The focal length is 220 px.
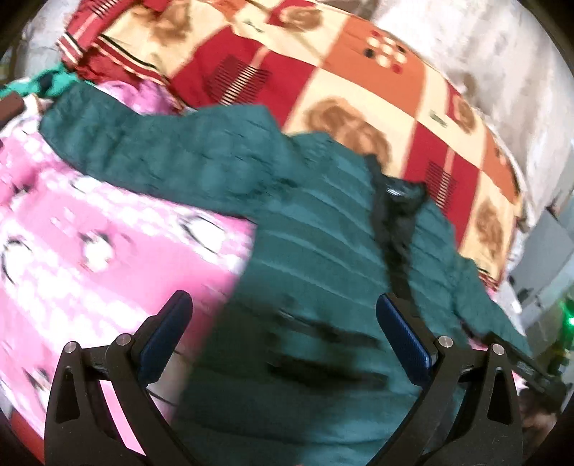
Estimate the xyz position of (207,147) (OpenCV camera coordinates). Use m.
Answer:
(-0.096, -0.109, 0.249)

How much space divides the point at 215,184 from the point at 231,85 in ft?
0.92

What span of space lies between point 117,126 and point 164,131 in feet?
0.27

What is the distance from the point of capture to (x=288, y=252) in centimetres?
22.1

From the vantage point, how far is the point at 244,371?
117 mm

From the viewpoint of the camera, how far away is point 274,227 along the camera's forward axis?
0.24 metres

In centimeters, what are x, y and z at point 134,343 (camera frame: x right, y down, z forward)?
(-5.7, 4.1, 6.2)

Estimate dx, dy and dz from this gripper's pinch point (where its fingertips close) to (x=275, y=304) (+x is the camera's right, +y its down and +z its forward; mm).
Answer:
(-7, 20, 37)

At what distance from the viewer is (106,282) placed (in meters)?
0.12

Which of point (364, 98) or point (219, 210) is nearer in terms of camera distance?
point (219, 210)

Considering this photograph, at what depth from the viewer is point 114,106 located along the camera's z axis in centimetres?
21.9

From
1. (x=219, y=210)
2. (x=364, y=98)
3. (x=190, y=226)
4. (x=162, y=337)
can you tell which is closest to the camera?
(x=162, y=337)

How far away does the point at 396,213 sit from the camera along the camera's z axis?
14.85 inches

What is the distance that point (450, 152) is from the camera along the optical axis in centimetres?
42.7

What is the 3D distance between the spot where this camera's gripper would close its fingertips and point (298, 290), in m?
0.06

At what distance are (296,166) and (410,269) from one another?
0.852 feet

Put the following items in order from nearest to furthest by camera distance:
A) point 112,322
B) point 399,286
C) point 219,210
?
point 112,322 < point 219,210 < point 399,286

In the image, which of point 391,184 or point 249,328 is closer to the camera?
point 249,328

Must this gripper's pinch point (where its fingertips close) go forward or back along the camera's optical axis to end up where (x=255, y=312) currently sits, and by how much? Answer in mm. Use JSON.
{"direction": "forward", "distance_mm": 23}

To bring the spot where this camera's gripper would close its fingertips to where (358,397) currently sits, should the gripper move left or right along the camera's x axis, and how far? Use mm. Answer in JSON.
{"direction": "right", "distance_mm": 56}

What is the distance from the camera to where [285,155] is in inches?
11.19

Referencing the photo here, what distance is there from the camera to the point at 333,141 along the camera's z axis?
0.38 metres

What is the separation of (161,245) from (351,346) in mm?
189

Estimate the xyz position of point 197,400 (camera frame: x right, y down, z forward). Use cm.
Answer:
(-5.0, 9.4, 9.2)

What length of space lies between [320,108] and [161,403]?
1.678 ft

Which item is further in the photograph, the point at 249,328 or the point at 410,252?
the point at 410,252

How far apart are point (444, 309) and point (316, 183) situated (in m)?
0.34
